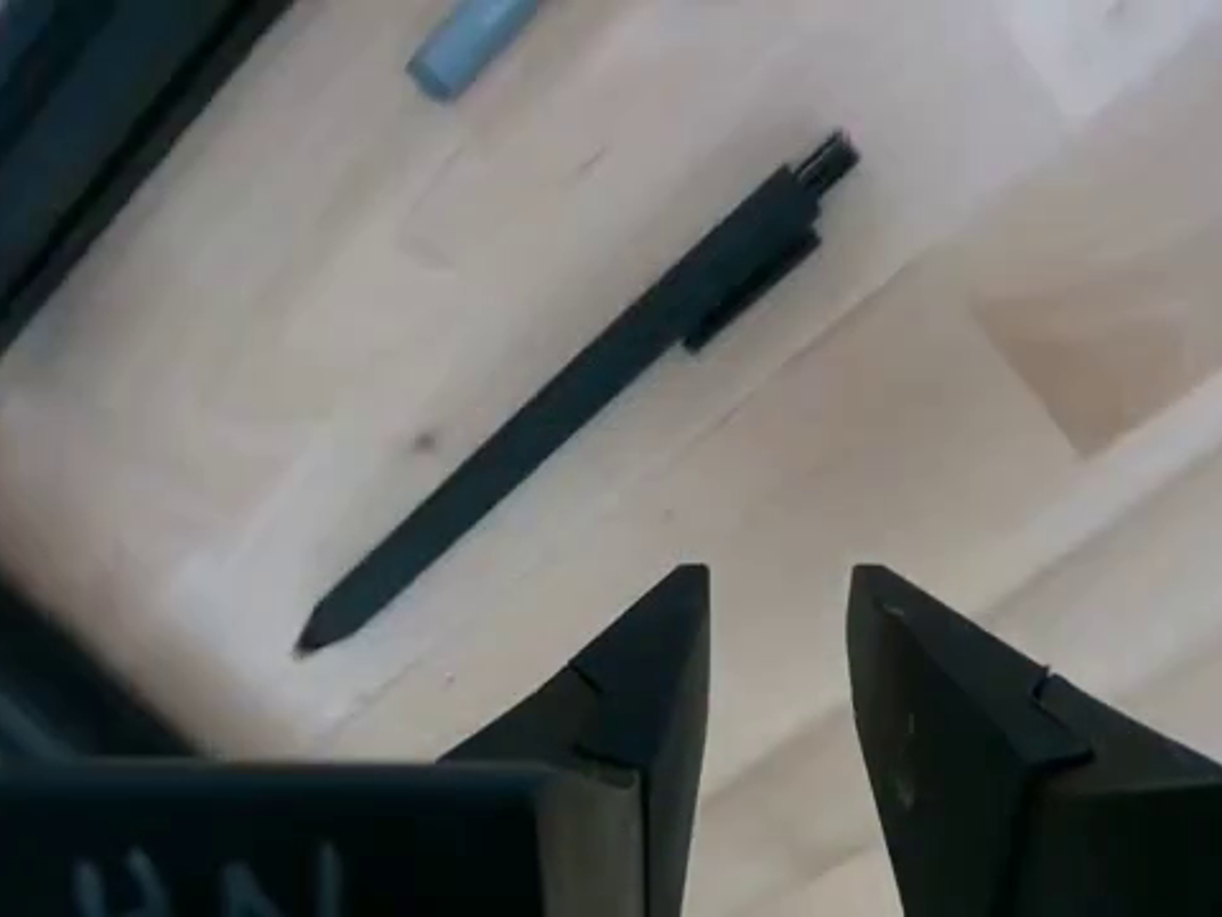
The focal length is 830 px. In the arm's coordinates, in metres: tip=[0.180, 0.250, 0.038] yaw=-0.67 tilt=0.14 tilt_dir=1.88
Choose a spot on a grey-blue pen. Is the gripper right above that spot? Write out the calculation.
Grey-blue pen: pixel (441, 59)
Going straight down, the gripper lands at: (791, 504)
Error right in the picture ≈ -0.057 m
Error up in the picture ≈ 0.076 m
Picture right, in the arm's axes = (cos(yaw), sin(yaw)) = (cos(-0.67), sin(-0.67)) = (0.784, -0.621)
Picture up, in the arm's axes = (-sin(yaw), cos(yaw)) = (0.621, 0.784)
Move = error right · picture right + error up · picture up = -0.057 · (0.784, -0.621) + 0.076 · (0.621, 0.784) = (0.003, 0.095) m
Target = tip + move = (0.180, 0.250) + (0.003, 0.095) = (0.183, 0.345) m
Distance to move = √(0.003² + 0.095²) = 0.095 m
Lined up (within 0.02 m)? 0.095 ≥ 0.02, so no
